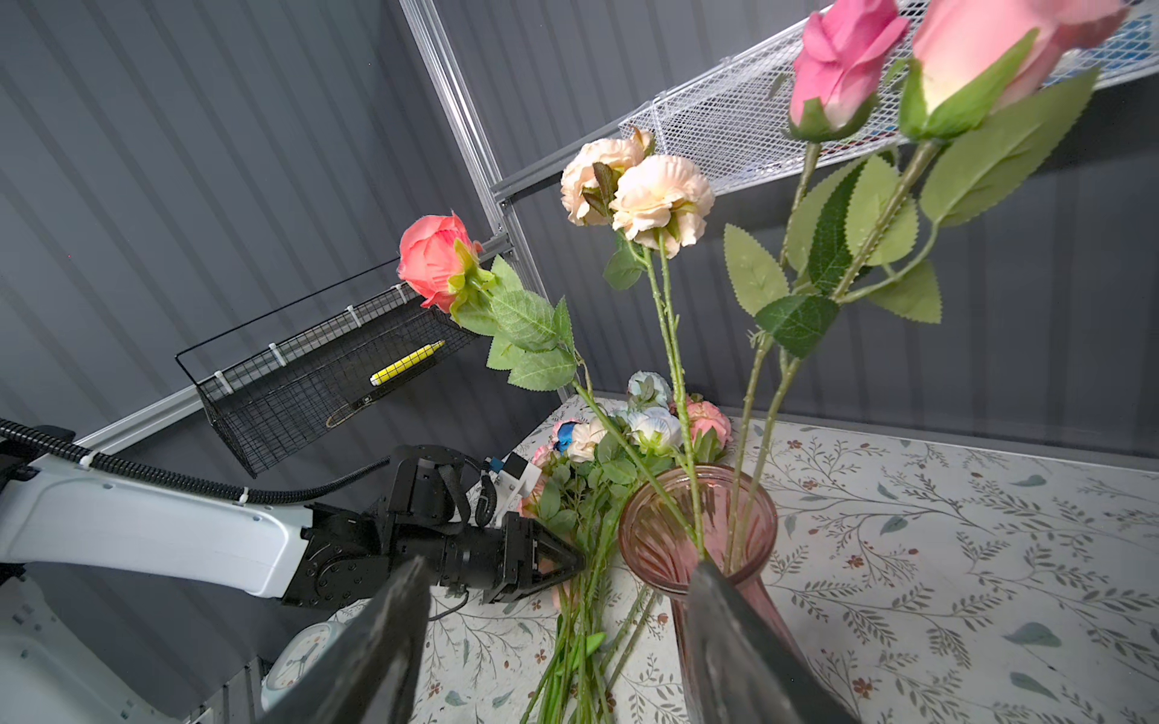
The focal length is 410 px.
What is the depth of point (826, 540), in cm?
43.7
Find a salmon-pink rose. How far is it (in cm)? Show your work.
Location: (436, 265)
Edges: (415, 291), (458, 218)
Span in pixels = sqrt((458 - 415)**2 + (291 - 218)**2) = 85 px
Actual span ~ 6.6 cm
Depth = focal length * actual span / span in pixels = 410 * 6.6 / 85 = 31.8 cm
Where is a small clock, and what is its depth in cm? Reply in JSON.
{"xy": [316, 637], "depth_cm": 57.1}
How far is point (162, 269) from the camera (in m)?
0.55
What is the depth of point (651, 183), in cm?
30.4
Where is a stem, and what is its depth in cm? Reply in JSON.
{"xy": [927, 149], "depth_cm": 17.2}
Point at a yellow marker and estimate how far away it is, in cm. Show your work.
Location: (428, 350)
Edges: (370, 383), (444, 341)
Span in pixels = sqrt((444 - 370)**2 + (383 - 341)**2) = 85 px
Actual span ~ 12.3 cm
Depth = focal length * actual span / span in pixels = 410 * 12.3 / 85 = 59.3 cm
